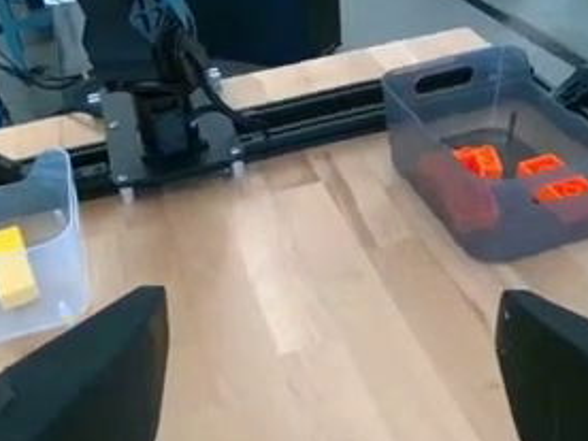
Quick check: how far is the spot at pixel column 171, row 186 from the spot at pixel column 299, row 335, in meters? Around 0.230 meters, point to point.
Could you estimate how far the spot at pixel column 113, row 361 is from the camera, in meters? Looks like 0.083 meters.
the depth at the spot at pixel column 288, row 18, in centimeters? I'd say 245.1 centimeters.
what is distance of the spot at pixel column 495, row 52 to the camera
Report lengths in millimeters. Roughly 641 millimeters from the viewpoint.
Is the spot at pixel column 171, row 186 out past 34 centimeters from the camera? Yes
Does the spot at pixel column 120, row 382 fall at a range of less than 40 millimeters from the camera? No
